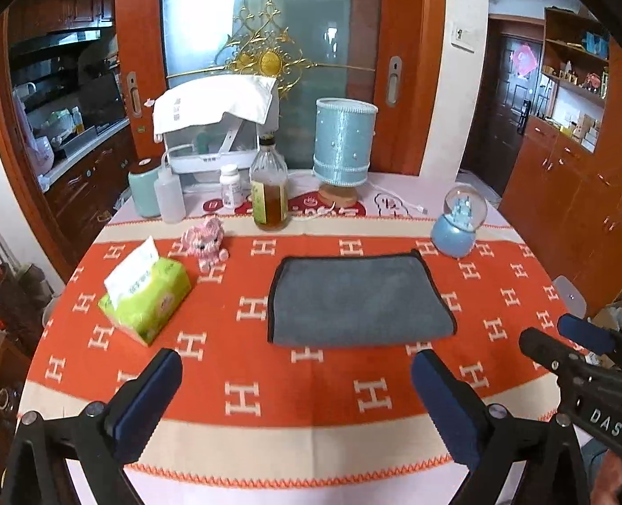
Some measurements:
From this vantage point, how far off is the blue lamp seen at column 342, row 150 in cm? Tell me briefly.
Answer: About 56.2cm.
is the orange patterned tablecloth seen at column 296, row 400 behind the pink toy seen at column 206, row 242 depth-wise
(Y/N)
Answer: N
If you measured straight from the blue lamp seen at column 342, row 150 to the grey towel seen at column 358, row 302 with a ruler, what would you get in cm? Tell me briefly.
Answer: That's roughly 32.6cm.
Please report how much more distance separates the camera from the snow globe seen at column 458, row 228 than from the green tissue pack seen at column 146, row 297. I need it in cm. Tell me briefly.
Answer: By about 16.4cm.
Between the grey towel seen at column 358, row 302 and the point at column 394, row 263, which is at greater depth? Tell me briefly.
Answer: It would be the point at column 394, row 263.
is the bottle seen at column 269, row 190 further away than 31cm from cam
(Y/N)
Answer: Y
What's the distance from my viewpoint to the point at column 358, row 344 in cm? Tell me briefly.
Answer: 37.3cm.
